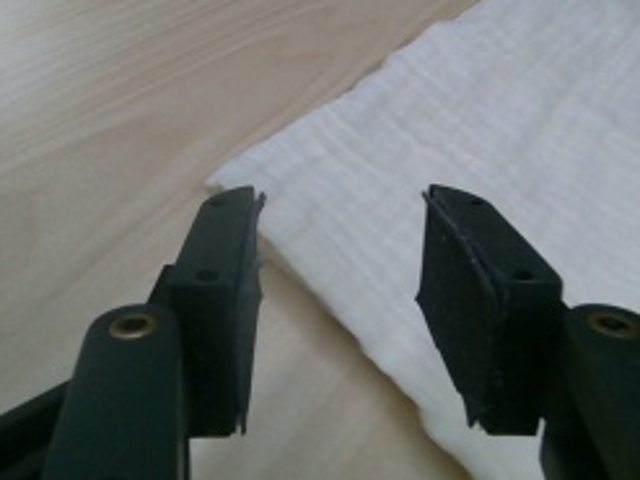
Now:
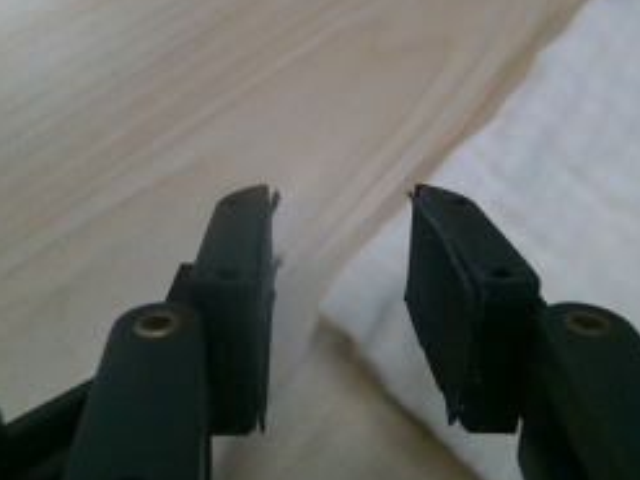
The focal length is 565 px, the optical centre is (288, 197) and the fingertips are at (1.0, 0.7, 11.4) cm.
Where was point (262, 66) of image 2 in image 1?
[191, 63]
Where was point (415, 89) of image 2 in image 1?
[301, 83]
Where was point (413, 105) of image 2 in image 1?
[297, 92]
